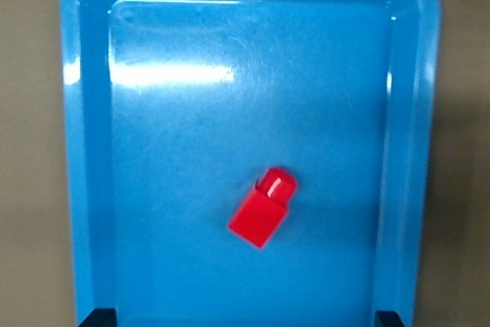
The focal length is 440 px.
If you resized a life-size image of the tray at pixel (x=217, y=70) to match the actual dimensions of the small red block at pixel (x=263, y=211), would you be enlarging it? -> No.
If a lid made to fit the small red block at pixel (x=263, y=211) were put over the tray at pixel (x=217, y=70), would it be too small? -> Yes.
